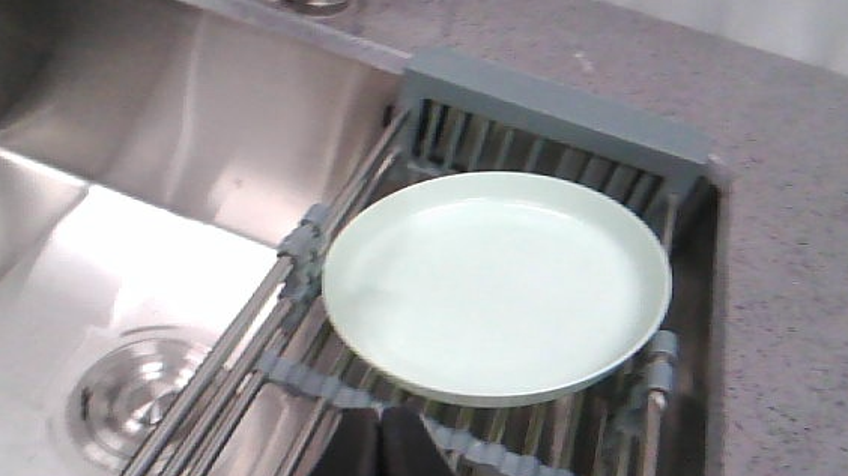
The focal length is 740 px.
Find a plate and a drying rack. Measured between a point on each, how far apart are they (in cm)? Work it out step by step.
Plate: pixel (496, 283), depth ≈ 40.4 cm
Drying rack: pixel (549, 472), depth ≈ 36.1 cm
Gap in the image plane ≈ 9.4 cm
Depth gap = 40.4 - 36.1 = 4.3 cm
Total distance = √(gap in the image plane² + depth gap²) = √(9.4² + 4.3²) = 10.3 cm
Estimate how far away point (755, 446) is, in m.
0.307
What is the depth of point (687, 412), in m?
0.345
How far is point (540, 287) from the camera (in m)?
0.399
